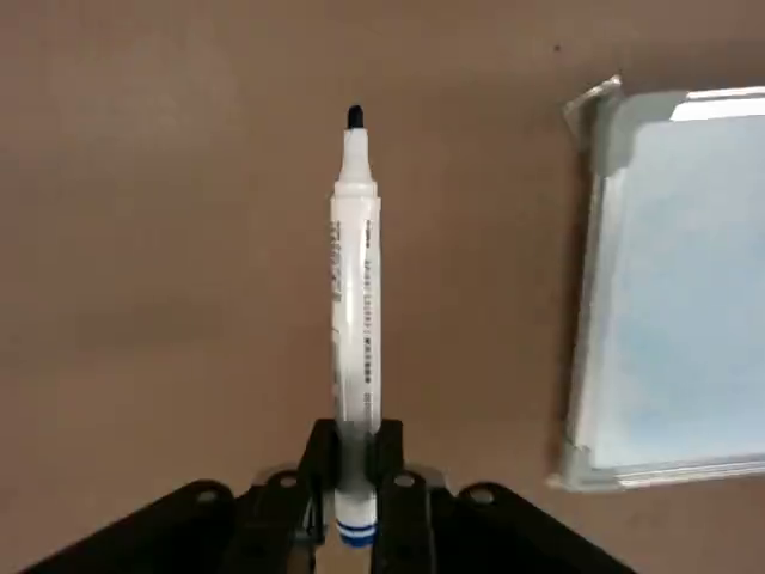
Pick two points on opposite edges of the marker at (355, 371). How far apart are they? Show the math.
Actual size ≈ 13.2 cm
Edge pixels: (354, 105), (357, 547)
Size in the image = sqrt((357 - 354)^2 + (547 - 105)^2) = 442 px
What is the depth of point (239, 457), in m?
0.352
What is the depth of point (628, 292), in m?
0.316
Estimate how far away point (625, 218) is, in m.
0.298
